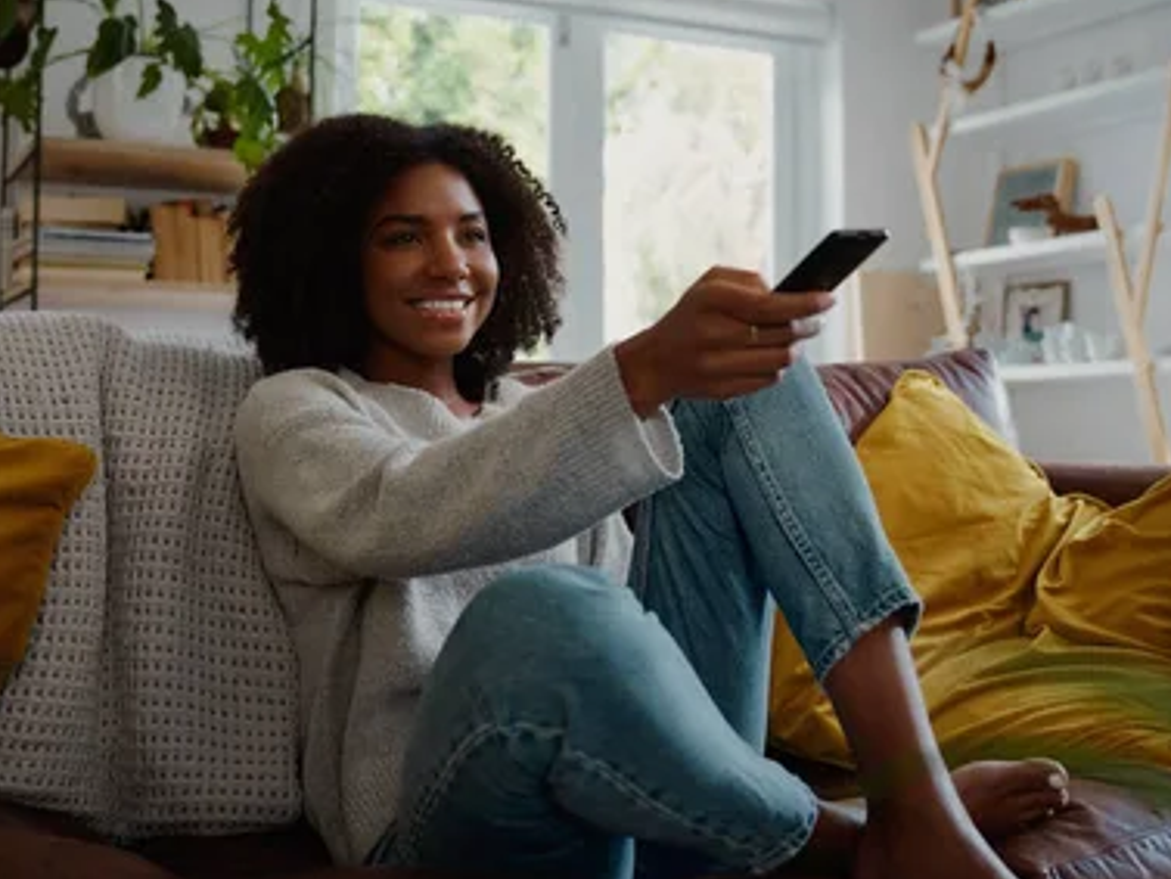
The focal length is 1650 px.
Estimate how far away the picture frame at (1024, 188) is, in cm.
443.0
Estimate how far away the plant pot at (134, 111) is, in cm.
353.5
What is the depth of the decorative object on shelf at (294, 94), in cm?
361.7
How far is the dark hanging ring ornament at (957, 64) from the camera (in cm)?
423.0
